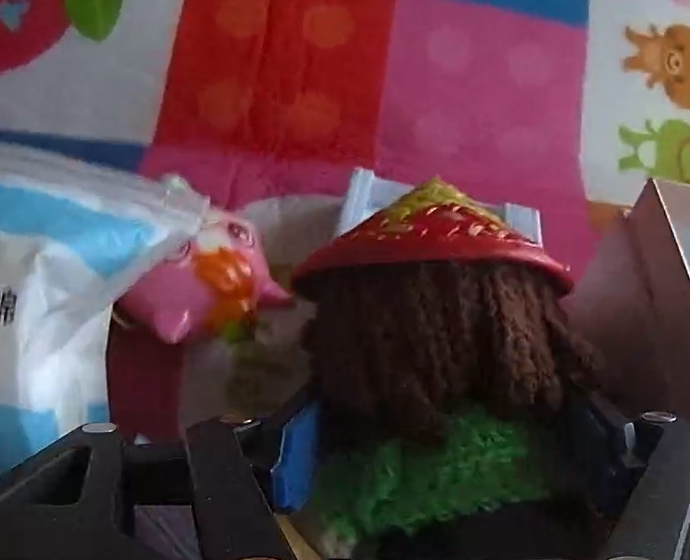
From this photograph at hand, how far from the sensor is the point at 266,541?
71mm

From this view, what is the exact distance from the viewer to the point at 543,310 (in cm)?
13.3

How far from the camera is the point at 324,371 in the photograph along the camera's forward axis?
5.37 inches

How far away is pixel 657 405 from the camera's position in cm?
14.6

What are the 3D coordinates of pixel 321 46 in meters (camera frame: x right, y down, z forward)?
(-0.012, -0.103, 0.266)

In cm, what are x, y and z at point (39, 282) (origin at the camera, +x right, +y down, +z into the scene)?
(-6.1, 0.1, 11.5)

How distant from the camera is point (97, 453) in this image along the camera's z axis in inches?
3.44

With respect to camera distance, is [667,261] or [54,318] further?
[667,261]

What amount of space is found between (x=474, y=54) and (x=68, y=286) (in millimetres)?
218

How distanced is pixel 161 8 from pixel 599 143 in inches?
8.53

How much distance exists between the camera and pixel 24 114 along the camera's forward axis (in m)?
0.250

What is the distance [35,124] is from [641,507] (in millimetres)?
269

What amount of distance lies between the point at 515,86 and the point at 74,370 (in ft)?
0.753

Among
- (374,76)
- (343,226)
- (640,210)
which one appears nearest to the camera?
(640,210)

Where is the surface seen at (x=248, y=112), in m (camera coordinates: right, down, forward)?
(-0.043, -0.071, 0.264)

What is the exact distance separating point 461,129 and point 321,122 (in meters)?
0.063

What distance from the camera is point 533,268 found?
13.8 cm

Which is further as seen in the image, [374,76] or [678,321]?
[374,76]

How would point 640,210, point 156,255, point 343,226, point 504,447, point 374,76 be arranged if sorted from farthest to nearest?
point 374,76, point 343,226, point 640,210, point 156,255, point 504,447

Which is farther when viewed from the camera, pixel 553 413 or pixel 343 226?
pixel 343 226

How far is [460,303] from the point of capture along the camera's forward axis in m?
0.133

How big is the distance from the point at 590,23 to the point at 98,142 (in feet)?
0.787

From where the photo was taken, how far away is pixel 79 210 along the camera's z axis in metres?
0.128
